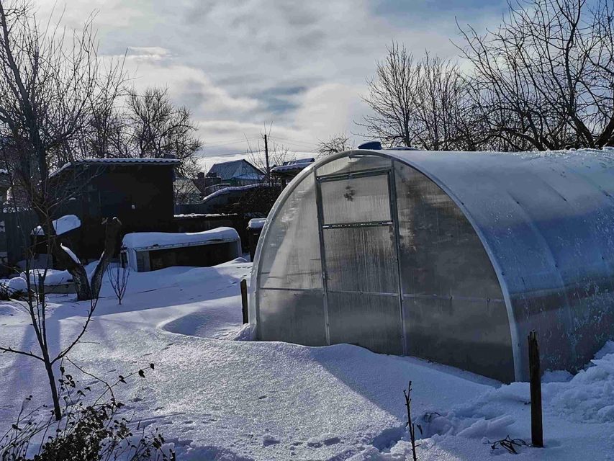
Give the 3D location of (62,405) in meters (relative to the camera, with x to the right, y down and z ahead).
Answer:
(-2.47, 1.77, 5.88)

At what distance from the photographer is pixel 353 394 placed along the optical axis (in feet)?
18.1

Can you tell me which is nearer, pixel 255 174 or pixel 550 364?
pixel 550 364

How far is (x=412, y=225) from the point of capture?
656 centimetres

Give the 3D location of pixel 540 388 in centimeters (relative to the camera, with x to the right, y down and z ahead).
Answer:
(164, 111, 414)

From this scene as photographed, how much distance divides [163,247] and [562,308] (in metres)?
14.0

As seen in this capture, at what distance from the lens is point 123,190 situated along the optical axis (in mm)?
20785

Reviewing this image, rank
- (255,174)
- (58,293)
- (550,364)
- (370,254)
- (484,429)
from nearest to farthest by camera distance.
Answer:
(484,429) < (550,364) < (370,254) < (58,293) < (255,174)

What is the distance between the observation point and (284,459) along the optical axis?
4.31 m

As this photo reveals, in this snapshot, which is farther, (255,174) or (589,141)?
(255,174)

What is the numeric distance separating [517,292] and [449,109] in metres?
16.8

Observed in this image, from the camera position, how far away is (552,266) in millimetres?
5950

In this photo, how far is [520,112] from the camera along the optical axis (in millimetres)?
11325

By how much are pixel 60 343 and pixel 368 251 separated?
476cm

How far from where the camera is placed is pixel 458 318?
6152mm

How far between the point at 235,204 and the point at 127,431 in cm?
2131

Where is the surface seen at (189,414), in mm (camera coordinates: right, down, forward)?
(-1063, 1666, 5294)

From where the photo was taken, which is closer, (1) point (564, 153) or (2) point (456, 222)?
(2) point (456, 222)

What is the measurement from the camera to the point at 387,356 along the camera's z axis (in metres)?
6.56

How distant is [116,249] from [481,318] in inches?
655

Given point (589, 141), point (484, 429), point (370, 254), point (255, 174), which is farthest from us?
point (255, 174)

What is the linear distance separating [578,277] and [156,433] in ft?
14.4

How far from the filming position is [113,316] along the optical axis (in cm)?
1039
